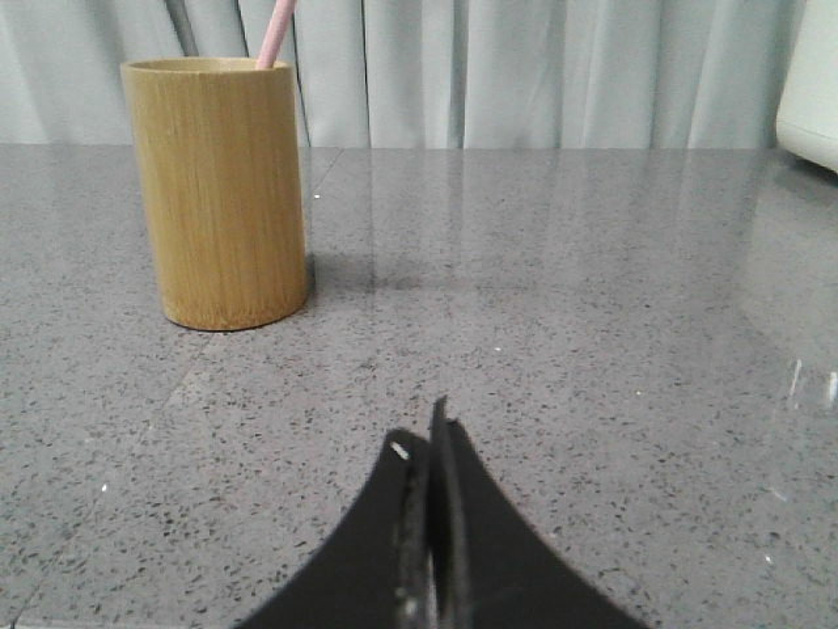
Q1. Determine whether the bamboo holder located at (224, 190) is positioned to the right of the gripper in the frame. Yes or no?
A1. No

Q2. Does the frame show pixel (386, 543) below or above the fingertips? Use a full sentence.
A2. Pixel (386, 543) appears below the fingertips in the frame.

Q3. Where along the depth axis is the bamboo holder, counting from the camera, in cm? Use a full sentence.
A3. Looking through the camera, the bamboo holder is about 31.2 cm away.

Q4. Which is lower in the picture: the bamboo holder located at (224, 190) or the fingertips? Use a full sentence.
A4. The fingertips are lower in the picture.

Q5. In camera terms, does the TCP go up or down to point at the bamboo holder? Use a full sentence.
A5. In the camera picture, the vertical way to aim at the bamboo holder is up.

